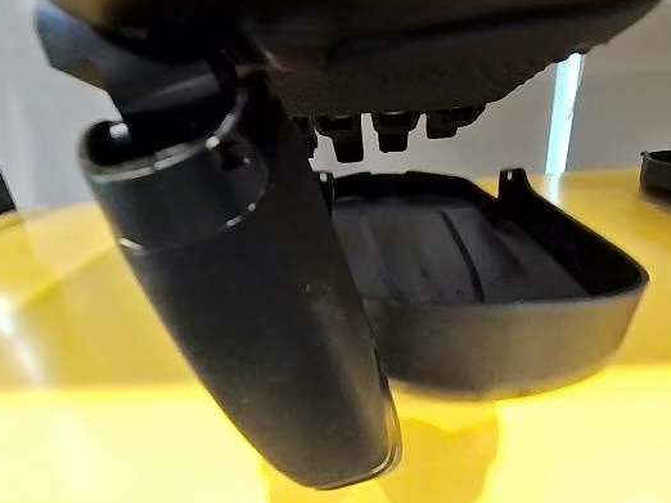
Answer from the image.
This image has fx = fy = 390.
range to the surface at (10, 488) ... 130 mm
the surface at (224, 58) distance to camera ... 55 mm
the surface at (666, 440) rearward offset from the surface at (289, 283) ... 46 mm
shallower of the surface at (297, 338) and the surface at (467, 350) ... The surface at (297, 338)
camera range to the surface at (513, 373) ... 124 mm
